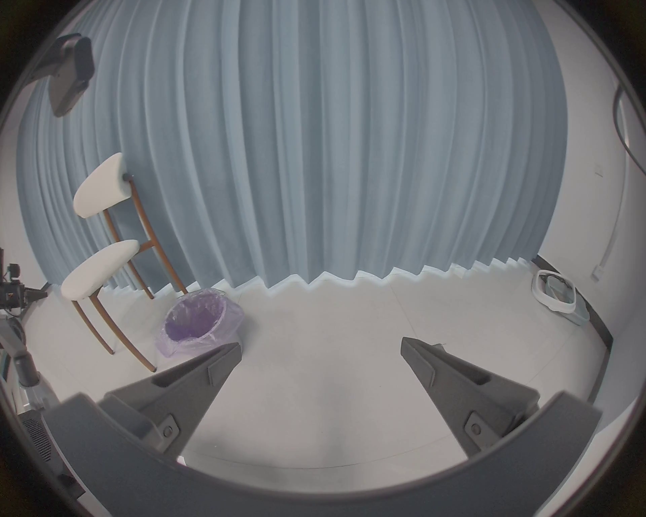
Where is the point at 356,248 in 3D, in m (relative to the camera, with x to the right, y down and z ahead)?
(0.162, -0.050, 0.817)

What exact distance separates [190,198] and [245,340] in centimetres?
67.4

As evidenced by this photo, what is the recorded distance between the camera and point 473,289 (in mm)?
799

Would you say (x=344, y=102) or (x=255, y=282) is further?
(x=255, y=282)

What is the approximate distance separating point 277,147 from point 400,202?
553 mm

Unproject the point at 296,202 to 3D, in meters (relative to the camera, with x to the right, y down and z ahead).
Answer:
(-0.104, -0.232, 0.695)

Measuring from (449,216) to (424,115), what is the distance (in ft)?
1.55

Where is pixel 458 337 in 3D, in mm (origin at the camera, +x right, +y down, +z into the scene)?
(582, 335, 590)

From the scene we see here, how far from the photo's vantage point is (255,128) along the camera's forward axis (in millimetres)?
501

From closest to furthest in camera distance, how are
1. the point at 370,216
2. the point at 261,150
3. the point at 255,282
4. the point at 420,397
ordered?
1. the point at 420,397
2. the point at 261,150
3. the point at 370,216
4. the point at 255,282

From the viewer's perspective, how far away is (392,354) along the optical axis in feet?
1.91

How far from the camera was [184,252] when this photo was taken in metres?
0.71

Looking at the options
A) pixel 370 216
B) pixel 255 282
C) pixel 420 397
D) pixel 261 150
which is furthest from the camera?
pixel 255 282

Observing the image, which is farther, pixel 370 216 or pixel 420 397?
pixel 370 216

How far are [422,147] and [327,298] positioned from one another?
783mm

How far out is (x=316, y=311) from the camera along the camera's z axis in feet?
2.54

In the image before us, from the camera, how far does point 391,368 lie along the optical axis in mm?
536

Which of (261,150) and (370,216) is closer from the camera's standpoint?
(261,150)

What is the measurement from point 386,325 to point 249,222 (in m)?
0.73

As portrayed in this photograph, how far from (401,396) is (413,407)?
54 millimetres

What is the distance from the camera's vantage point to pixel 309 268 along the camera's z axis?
854 mm

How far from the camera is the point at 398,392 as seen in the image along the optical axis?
457 mm

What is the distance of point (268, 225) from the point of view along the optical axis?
73.1 cm
